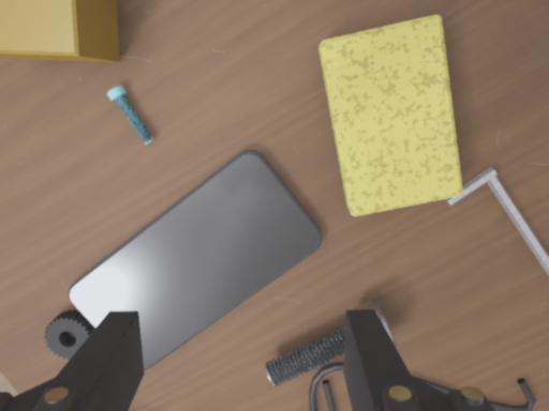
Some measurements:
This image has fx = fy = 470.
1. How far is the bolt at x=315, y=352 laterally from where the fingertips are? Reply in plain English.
It comes to 34 millimetres to the right.
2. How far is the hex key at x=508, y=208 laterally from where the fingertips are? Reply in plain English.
It comes to 142 millimetres to the right.
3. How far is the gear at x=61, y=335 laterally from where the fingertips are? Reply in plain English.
It comes to 123 millimetres to the left.
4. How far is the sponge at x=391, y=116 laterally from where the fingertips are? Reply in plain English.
It comes to 69 millimetres to the right.
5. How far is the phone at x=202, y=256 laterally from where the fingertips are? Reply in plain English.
It comes to 33 millimetres to the left.
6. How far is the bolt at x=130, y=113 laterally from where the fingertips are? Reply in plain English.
It comes to 70 millimetres to the left.
